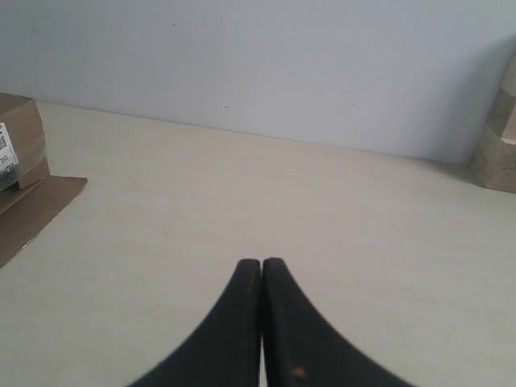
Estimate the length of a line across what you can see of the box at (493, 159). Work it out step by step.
Real span ≈ 8.4 cm
Endpoints: (493, 131), (493, 189)
Span in pixels = 189 − 131 = 58 px
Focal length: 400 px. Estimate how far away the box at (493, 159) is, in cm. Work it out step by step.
Distance from the camera = focal length × real span ÷ span in pixels = 400 × 8.4 ÷ 58 = 57.9 cm
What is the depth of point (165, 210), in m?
0.47
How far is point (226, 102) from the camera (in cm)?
67.1
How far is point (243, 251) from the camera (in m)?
0.42
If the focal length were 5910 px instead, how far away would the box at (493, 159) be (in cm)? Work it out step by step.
Distance from the camera = focal length × real span ÷ span in pixels = 5910 × 8.4 ÷ 58 = 855.9 cm
